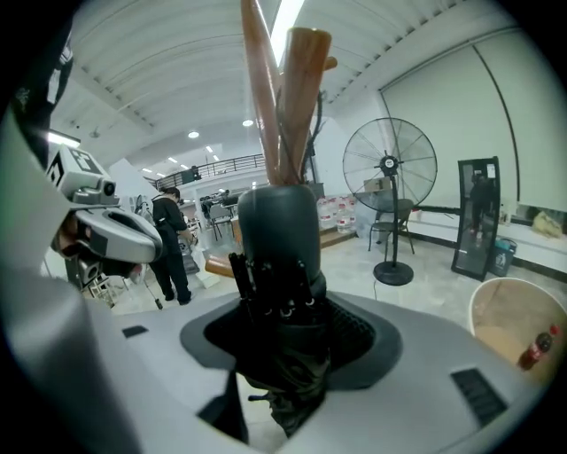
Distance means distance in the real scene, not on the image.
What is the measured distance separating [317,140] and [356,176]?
3157 millimetres

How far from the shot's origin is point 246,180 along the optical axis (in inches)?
310.79

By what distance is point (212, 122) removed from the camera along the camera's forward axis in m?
1.951

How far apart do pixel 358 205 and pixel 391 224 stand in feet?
2.297

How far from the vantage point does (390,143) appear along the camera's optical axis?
2.723 ft

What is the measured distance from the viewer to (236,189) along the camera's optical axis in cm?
807.2

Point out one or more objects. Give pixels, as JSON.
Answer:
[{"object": "umbrella", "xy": [276, 238]}]

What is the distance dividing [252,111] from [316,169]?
2.893 metres

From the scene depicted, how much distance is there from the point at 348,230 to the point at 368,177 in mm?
1450

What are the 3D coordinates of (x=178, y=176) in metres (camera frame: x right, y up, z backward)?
(-6.445, 2.878, -6.172)

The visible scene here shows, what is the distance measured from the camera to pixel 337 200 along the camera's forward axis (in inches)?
99.64

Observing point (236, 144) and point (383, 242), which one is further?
point (236, 144)

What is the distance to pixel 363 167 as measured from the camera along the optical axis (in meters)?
1.002

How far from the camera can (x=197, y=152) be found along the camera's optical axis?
6.031m

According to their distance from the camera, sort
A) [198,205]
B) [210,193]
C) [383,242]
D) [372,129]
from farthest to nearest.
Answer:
[210,193] > [198,205] > [383,242] > [372,129]

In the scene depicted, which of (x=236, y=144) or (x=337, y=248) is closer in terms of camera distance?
(x=337, y=248)

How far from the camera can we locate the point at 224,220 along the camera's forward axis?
9.771 feet

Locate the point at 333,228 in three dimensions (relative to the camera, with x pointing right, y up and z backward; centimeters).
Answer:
(84.3, -5.3, -248.9)
